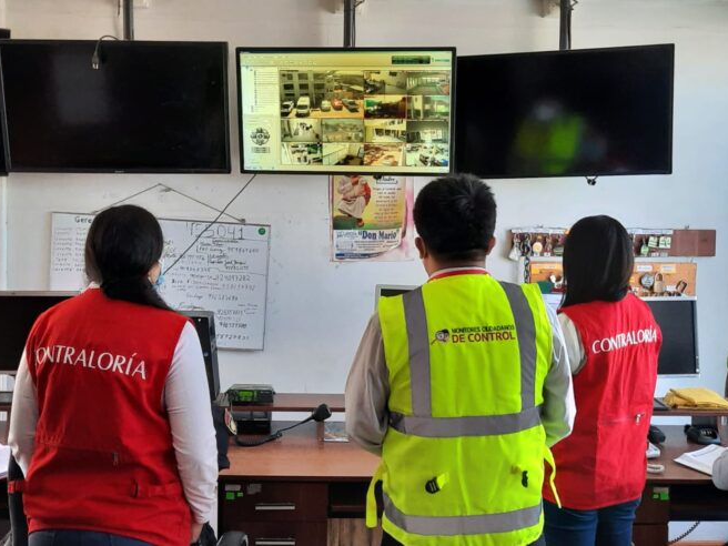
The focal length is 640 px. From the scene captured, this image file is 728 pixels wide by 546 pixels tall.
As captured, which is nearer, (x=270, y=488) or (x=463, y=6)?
(x=270, y=488)

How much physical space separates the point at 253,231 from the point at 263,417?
994 mm

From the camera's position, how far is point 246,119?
2.95 meters

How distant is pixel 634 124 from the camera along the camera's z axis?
278 cm

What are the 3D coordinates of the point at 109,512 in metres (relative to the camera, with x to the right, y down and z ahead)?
(-0.52, 0.49, 1.31)

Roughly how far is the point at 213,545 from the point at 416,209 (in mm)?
1008

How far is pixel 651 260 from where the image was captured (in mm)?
3259

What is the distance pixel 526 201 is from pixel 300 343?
1.35 m

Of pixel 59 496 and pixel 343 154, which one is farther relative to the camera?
pixel 343 154

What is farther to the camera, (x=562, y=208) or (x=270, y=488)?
(x=562, y=208)

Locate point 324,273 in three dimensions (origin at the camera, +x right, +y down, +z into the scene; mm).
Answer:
(-199, 3, 3230)

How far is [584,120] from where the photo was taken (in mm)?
2833

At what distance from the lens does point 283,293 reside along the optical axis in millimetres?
3228

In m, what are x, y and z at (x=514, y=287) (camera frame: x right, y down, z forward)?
(0.31, 0.03, 1.33)

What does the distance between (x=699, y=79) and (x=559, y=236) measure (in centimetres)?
107

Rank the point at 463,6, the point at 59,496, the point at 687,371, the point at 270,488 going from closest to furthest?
the point at 59,496
the point at 270,488
the point at 687,371
the point at 463,6

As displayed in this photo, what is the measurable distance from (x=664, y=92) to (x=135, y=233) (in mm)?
2296

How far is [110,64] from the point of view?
2.82 m

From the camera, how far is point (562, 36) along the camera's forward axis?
3.06 m

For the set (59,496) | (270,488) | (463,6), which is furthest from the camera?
(463,6)

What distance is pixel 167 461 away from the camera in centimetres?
139

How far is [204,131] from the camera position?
287 centimetres

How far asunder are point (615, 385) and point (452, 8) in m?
2.18
